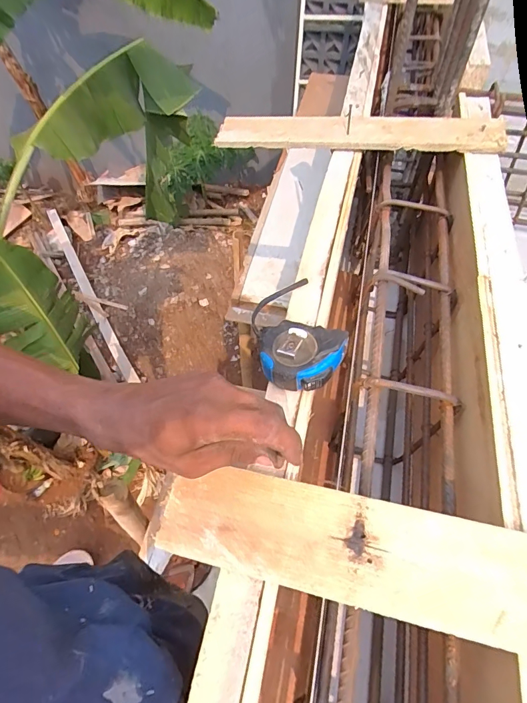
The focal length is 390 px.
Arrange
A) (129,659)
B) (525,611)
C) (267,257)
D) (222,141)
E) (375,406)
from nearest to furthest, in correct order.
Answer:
(525,611), (129,659), (375,406), (222,141), (267,257)

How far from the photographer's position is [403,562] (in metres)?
0.290

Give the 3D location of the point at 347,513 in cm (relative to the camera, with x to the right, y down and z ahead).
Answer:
(6.6, 12.8, 31.3)

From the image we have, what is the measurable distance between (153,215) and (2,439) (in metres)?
1.656

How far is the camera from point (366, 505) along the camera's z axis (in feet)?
1.032

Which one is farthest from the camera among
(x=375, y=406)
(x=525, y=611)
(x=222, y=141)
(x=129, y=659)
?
(x=222, y=141)

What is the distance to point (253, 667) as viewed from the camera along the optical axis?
0.911 ft

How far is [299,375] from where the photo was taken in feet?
1.208

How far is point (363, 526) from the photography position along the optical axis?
307 millimetres

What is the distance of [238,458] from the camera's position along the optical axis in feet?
0.872

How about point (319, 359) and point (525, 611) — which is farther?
point (319, 359)

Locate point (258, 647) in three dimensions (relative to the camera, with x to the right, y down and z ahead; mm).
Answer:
(-4, 213, 284)

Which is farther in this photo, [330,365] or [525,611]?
[330,365]

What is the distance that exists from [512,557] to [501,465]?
0.073 m

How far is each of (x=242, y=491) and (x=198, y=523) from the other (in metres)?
0.043

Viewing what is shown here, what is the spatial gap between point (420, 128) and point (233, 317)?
1.192 m

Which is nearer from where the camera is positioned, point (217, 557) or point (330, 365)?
point (217, 557)

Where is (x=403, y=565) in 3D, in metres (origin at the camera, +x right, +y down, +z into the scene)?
(0.103, 0.157, 0.289)

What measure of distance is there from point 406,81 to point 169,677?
99.2 cm

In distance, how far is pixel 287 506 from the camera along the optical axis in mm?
322

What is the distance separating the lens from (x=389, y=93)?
2.249 ft

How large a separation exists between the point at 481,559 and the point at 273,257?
1533 millimetres

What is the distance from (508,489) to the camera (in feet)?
1.058
